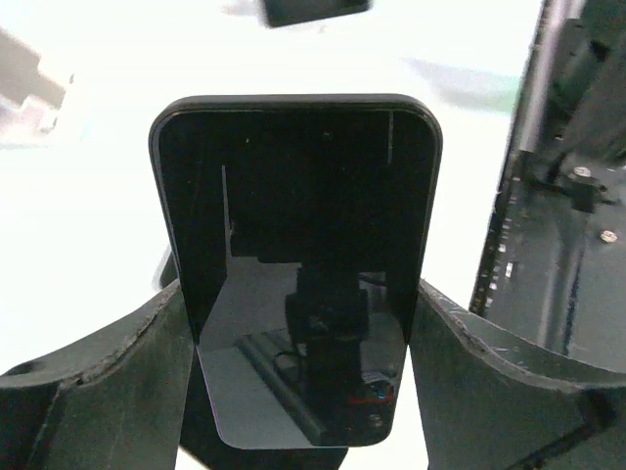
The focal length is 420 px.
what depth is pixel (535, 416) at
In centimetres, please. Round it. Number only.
6
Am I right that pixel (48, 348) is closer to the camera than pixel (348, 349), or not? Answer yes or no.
No.
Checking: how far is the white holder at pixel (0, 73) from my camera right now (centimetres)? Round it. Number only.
35
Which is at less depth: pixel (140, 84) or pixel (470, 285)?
pixel (470, 285)
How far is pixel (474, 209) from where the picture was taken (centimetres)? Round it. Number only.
35
